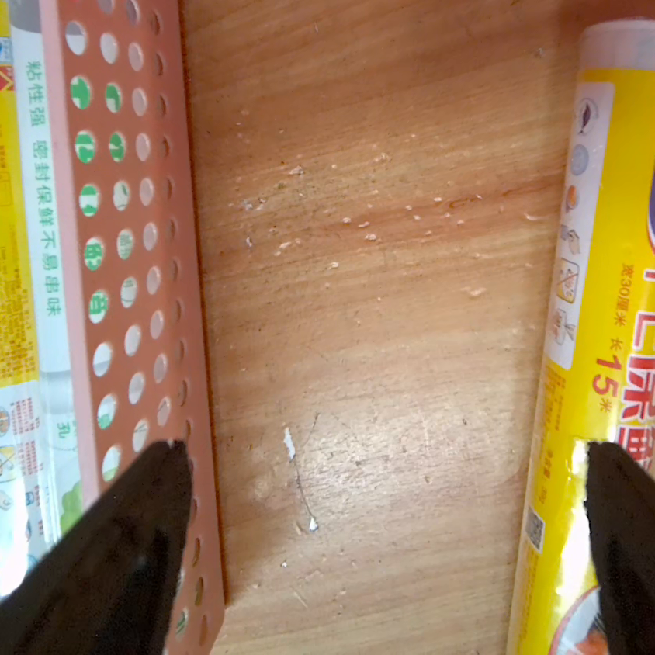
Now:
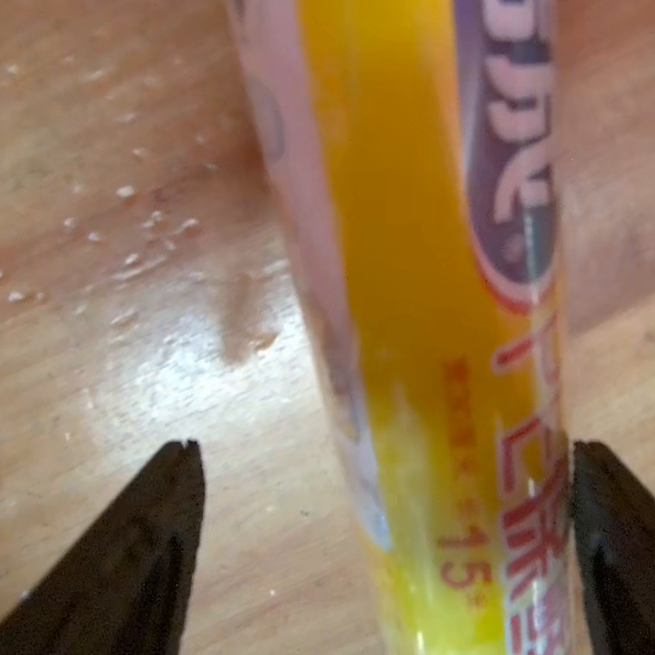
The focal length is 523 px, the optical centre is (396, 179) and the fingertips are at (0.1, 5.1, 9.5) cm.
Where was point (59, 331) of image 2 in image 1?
[379, 261]
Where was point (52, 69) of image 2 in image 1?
[427, 139]
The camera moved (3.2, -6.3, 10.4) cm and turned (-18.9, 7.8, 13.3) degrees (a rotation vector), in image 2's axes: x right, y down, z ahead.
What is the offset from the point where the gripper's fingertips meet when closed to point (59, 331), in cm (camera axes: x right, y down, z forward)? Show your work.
Match in image 1: (379, 261)
Lens distortion: small
Corrected for the turn = (379, 261) rotated by (18.9, -7.8, -13.3) degrees = (306, 98)
Shift in x = 306 − 59 = 247 px
Pixels from centre = 306 − 396 = -90 px
Depth = (focal length × move right − pixels from centre × move ahead) ÷ shift = (523 × 3.2 − (-90) × 10.4) ÷ 247 = (1673.6 − (-936)) ÷ 247 = 2609.6 ÷ 247 = 10.6 cm
Right of the camera ≈ -6.9 cm
Down from the camera ≈ 2.9 cm
Offset = (right, down, depth) − fingertips = (-6.9, 2.9, 10.6) − (0.1, 5.1, 9.5) = (-7.0, -2.2, 1.1) cm
Would closing now pinch that exact spot? no
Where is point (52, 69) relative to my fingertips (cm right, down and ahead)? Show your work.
Match in image 1: (427, 139)
Lens distortion: small
Corrected for the turn = (427, 139) rotated by (18.9, -7.8, -13.3) degrees = (323, -43)
Shift in x = 323 − 52 = 271 px
Pixels from centre = 323 − 396 = -73 px
Depth = (focal length × move right − pixels from centre × move ahead) ÷ shift = (523 × 3.2 − (-73) × 10.4) ÷ 271 = (1673.6 − (-759.2)) ÷ 271 = 2432.8 ÷ 271 = 9.0 cm
Right of the camera = (x − centre x) × depth ÷ focal length = (52 − 396) × 9.0 ÷ 523 = -5.9 cm
Down from the camera = (y − centre y) × depth ÷ focal length = (69 − 179) × 9.0 ÷ 523 = -1.9 cm
Offset = (right, down, depth) − fingertips = (-5.9, -1.9, 9.0) − (0.1, 5.1, 9.5) = (-6.0, -7.0, -0.5) cm
Would closing now pinch that exact spot? no
